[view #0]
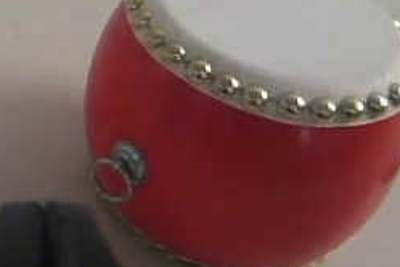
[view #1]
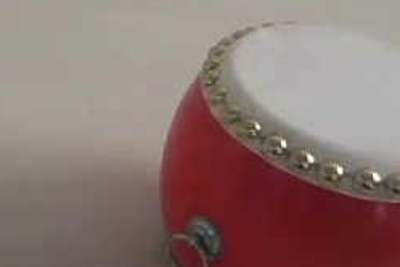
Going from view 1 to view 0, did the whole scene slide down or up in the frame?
up
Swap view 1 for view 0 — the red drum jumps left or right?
left
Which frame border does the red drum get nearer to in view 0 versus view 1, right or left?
left
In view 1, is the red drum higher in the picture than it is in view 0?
no
